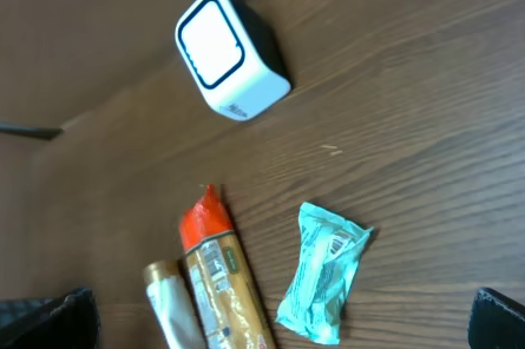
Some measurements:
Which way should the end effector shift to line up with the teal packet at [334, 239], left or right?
right
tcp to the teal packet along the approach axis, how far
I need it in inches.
8.8 in
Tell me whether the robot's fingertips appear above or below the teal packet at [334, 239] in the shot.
below
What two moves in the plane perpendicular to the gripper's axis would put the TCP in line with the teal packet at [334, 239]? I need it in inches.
right by 1.9 in / down by 5.4 in
